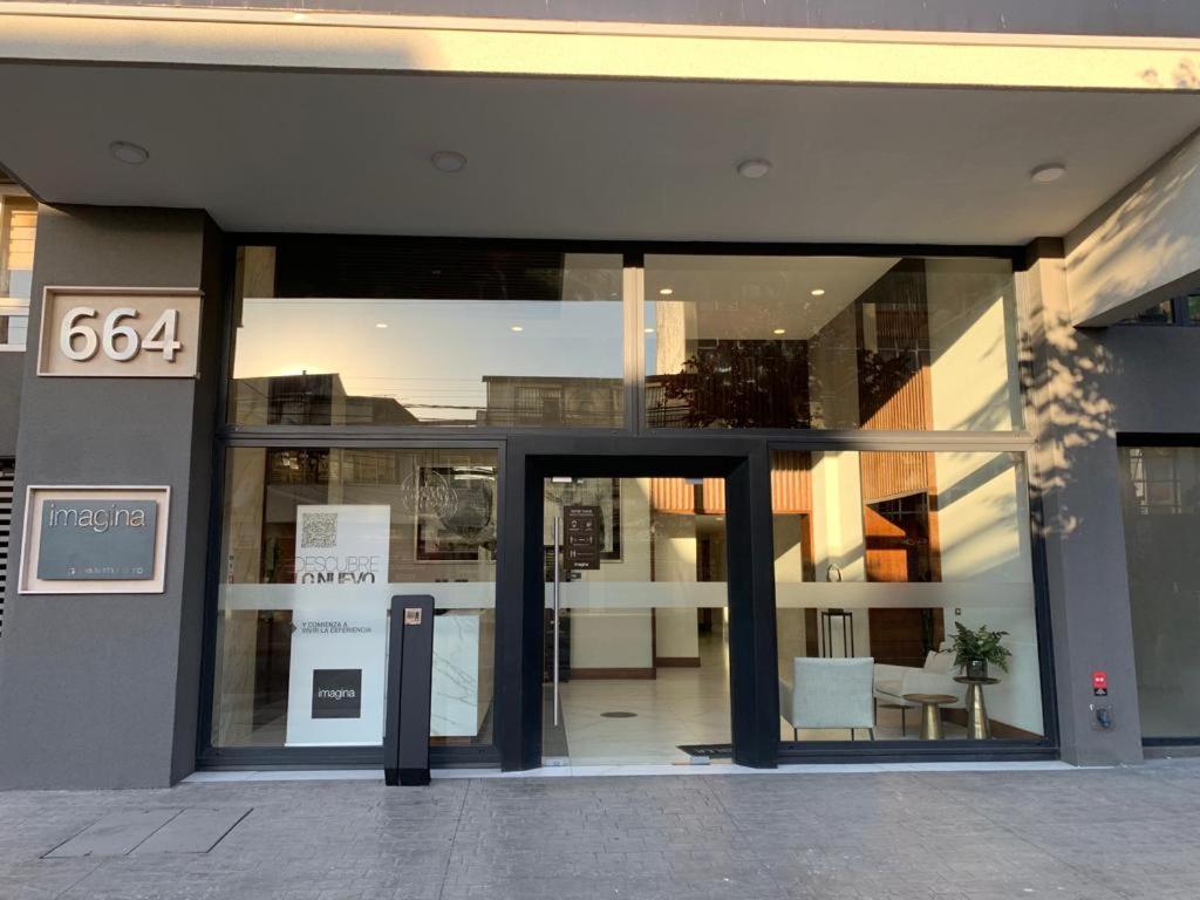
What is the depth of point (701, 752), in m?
6.246
